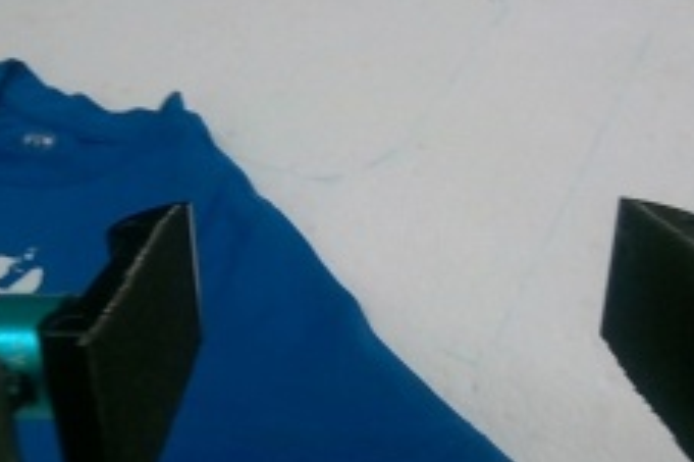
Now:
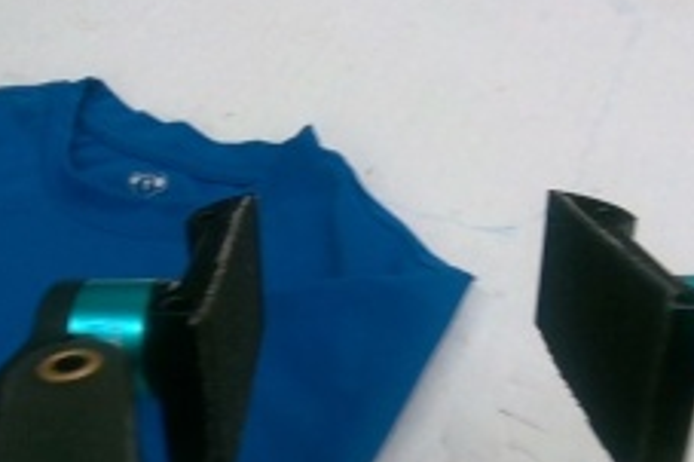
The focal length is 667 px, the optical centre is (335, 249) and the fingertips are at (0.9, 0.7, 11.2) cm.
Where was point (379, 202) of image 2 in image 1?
[226, 156]
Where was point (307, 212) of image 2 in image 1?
[160, 164]
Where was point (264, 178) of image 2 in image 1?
[134, 138]
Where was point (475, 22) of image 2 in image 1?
[360, 11]
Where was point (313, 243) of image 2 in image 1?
[159, 187]
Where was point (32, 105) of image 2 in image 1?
out of view
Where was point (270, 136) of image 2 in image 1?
[150, 103]
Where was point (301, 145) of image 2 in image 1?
[169, 109]
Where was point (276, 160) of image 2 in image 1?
[149, 123]
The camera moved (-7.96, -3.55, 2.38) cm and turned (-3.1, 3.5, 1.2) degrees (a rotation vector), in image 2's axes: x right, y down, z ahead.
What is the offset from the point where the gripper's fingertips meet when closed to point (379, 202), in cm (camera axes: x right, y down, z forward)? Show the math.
Match in image 1: (226, 156)
Lens distortion: small
With the camera's turn undone = (226, 156) rotated by (3.1, -3.5, -1.2) degrees = (180, 120)
Shift in x = 180 - 379 = -199 px
Pixels from centre = 180 - 335 = -155 px
Depth = (focal length * move right - pixels from centre * move ahead) / shift = (667 * (-7.96) - (-155) * 2.38) / (-199) = (-5309.32 - (-368.9)) / (-199) = -4940.42 / (-199) = 24.8 cm
Right of the camera = (x - centre x) * depth / focal length = (379 - 335) * 24.8 / 667 = 1.6 cm
Down from the camera = (y - centre y) * depth / focal length = (202 - 249) * 24.8 / 667 = -1.7 cm
Offset = (right, down, depth) - fingertips = (1.6, -1.7, 24.8) - (0.9, 0.7, 11.2) = (0.7, -2.4, 13.6) cm
Is that point where the fingertips would close? no
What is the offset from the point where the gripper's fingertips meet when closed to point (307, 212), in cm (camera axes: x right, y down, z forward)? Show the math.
Match in image 1: (160, 164)
Lens distortion: small
With the camera's turn undone = (160, 164) rotated by (3.1, -3.5, -1.2) degrees = (112, 129)
Shift in x = 112 - 307 = -195 px
Pixels from centre = 112 - 335 = -223 px
Depth = (focal length * move right - pixels from centre * move ahead) / shift = (667 * (-7.96) - (-223) * 2.38) / (-195) = (-5309.32 - (-530.74)) / (-195) = -4778.58 / (-195) = 24.5 cm
Right of the camera = (x - centre x) * depth / focal length = (307 - 335) * 24.5 / 667 = -1.0 cm
Down from the camera = (y - centre y) * depth / focal length = (212 - 249) * 24.5 / 667 = -1.4 cm
Offset = (right, down, depth) - fingertips = (-1.0, -1.4, 24.5) - (0.9, 0.7, 11.2) = (-1.9, -2.1, 13.3) cm
Is that point where the fingertips would close? no
